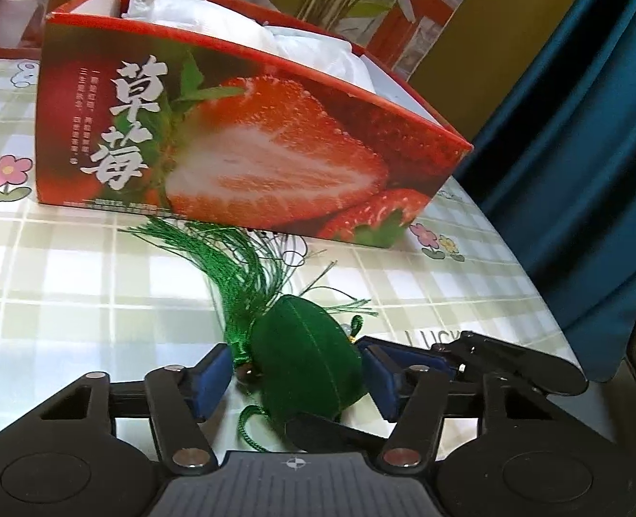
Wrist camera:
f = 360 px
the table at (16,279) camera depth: 5 inches
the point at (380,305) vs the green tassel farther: the point at (380,305)
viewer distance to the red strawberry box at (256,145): 8 inches
